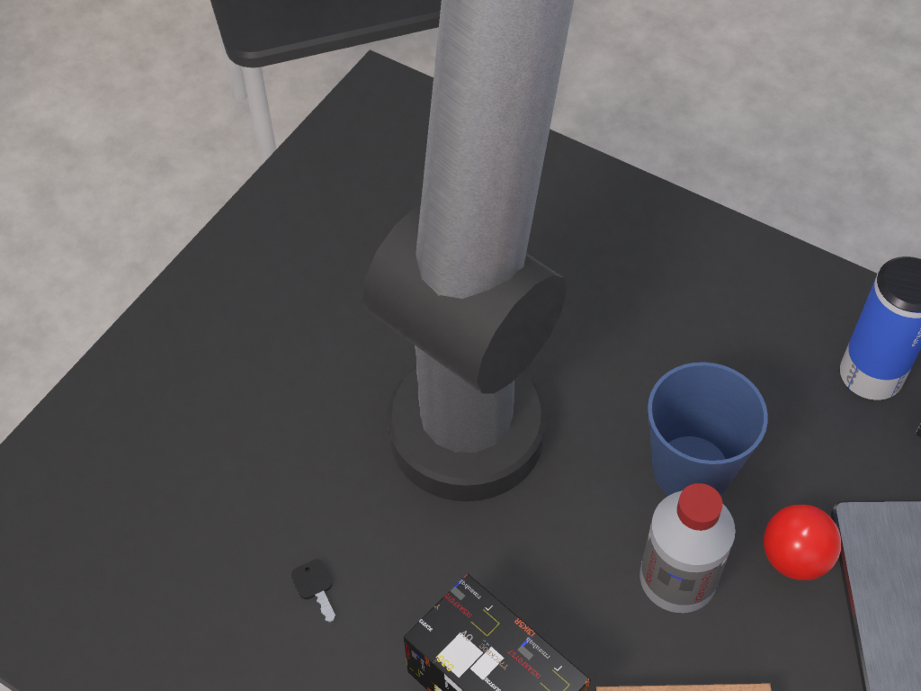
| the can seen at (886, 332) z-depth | 40.2 inches. |
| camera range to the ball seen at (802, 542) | 38.2 inches. |
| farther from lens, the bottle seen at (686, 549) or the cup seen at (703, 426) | The cup. |
